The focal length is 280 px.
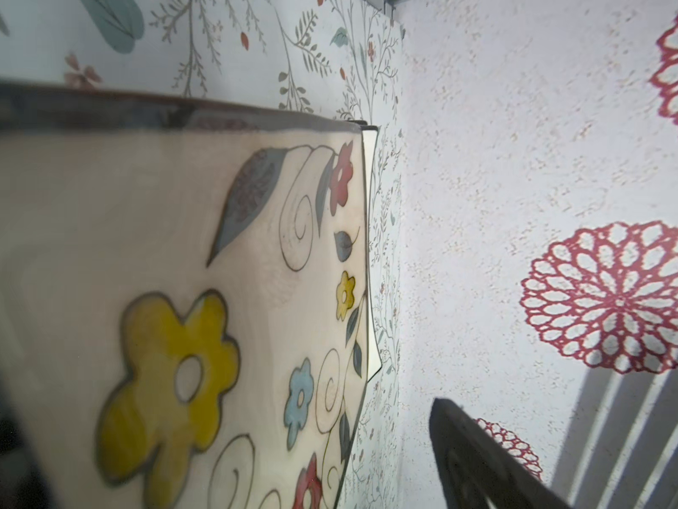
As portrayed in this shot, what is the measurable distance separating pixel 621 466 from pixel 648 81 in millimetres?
516

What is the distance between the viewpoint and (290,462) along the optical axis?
0.164 m

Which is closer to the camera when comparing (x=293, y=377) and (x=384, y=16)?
(x=293, y=377)

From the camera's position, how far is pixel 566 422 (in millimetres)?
507

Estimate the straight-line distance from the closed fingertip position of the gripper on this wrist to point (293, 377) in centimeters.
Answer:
7.0

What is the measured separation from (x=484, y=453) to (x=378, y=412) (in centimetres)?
42.2

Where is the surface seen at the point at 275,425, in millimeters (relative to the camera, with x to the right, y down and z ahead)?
(-34, 85, 148)

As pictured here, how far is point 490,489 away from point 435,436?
0.028 meters

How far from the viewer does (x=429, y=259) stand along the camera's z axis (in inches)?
19.88

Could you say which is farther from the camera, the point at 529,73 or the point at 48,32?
the point at 529,73

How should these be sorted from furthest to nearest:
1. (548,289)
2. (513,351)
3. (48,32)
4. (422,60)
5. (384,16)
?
(513,351) → (548,289) → (422,60) → (384,16) → (48,32)

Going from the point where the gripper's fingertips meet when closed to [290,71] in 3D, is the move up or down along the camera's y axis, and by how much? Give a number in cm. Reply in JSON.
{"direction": "up", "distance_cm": 15.9}

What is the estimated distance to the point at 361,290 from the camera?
254 mm

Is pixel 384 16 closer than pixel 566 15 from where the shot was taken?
Yes

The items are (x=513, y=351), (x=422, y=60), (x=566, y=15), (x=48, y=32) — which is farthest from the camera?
(x=513, y=351)

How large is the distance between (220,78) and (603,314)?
531 mm

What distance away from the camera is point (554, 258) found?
0.425 meters

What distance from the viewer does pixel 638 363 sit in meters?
0.430

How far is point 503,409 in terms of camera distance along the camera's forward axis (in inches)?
21.72

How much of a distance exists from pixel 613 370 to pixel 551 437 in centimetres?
16.3

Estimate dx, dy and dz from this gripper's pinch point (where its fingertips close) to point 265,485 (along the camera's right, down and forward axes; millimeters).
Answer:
(-28, 61, 50)

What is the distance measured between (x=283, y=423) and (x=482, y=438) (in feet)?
0.352

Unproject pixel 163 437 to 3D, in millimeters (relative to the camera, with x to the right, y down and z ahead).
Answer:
(-48, 46, 73)

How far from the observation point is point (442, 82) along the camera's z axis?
0.402 metres

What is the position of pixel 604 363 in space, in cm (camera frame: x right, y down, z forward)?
(37.6, 14.6, 44.9)

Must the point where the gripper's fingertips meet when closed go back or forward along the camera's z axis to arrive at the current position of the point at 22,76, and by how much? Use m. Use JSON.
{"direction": "back", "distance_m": 0.020}

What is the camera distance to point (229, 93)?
0.455 ft
